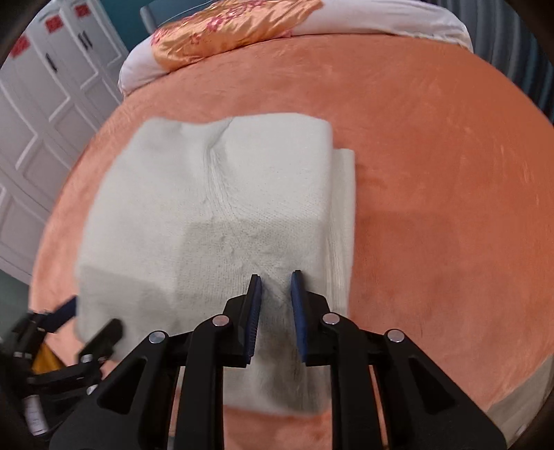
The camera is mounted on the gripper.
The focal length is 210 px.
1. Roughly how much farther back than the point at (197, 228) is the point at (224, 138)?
1.4 inches.
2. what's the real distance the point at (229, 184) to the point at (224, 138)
2.2 inches.
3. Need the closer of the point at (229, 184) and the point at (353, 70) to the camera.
The point at (229, 184).
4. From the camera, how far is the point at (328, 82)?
11.6 inches.
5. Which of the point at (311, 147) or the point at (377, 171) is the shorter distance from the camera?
The point at (311, 147).
